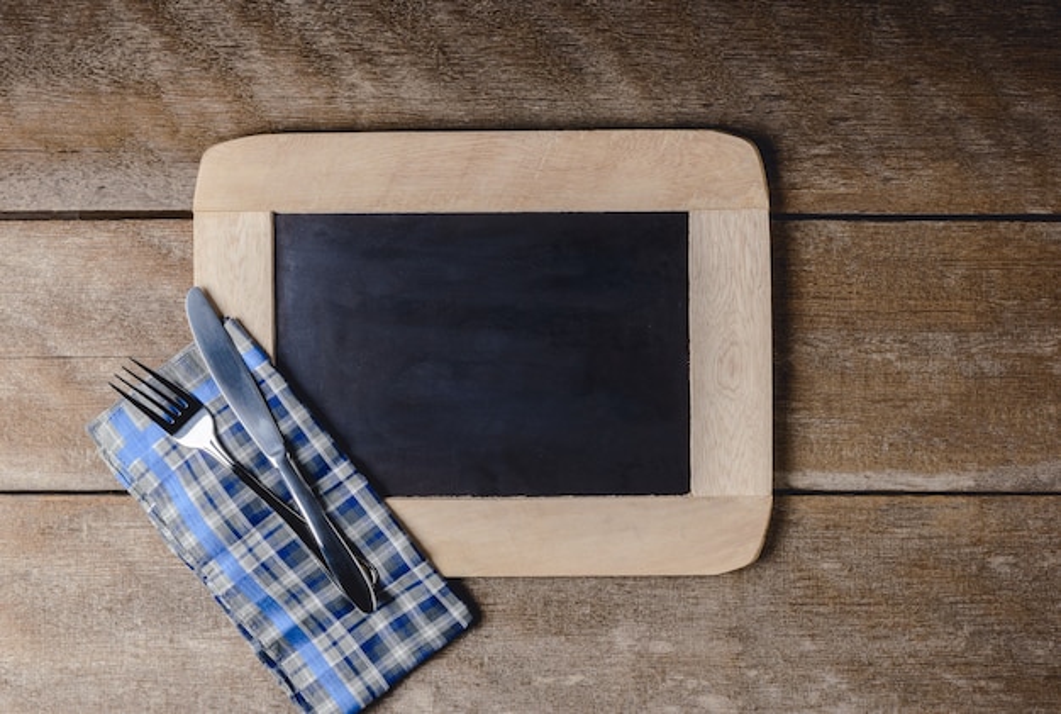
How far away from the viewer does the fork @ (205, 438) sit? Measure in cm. 76.0
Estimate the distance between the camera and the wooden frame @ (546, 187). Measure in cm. 76.9
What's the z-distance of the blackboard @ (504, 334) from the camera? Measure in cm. 77.3
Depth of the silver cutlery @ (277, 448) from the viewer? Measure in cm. 76.0
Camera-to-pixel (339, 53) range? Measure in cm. 78.3
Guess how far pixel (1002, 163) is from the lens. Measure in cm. 78.7
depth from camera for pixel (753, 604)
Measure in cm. 79.1
